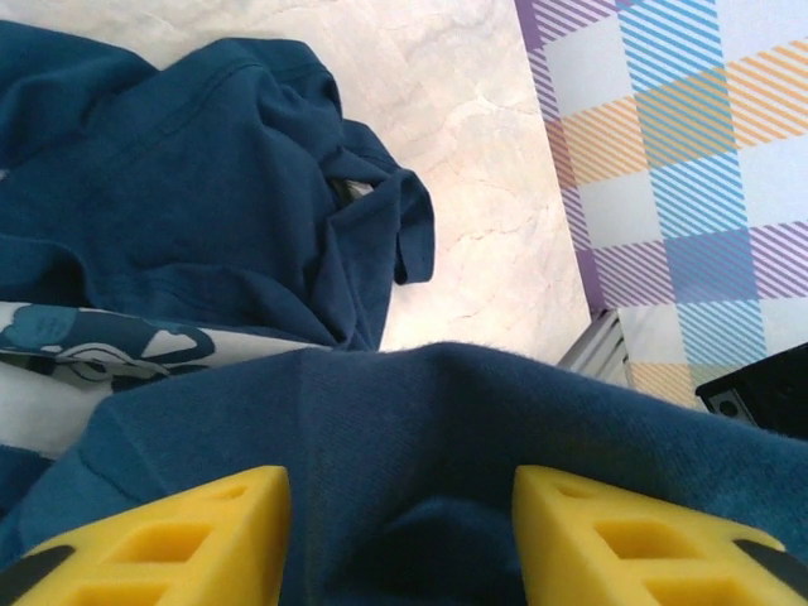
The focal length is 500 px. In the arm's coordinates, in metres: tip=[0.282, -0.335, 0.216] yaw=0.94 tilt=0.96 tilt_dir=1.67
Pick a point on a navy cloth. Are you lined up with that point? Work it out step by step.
Navy cloth: at (402, 447)
Where the gripper would land if lowered vertically: (401, 492)
Gap right in the image ≈ -0.003 m
Gap up in the image ≈ 0.009 m
Image right, in the arm's axes = (cos(yaw), sin(yaw)) = (cos(0.94), sin(0.94)) = (0.590, 0.808)
Image up, in the arm's axes = (-sin(yaw), cos(yaw)) = (-0.808, 0.590)
Move = gap right · image right + gap up · image up = -0.003 · (0.590, 0.808) + 0.009 · (-0.808, 0.590) = (-0.009, 0.003) m
New position = tip + move = (0.282, -0.335) + (-0.009, 0.003) = (0.273, -0.332) m
Distance to move = √((-0.009)² + 0.003²) = 0.009 m
Lined up (within 0.02 m)? 0.009 < 0.02, so yes
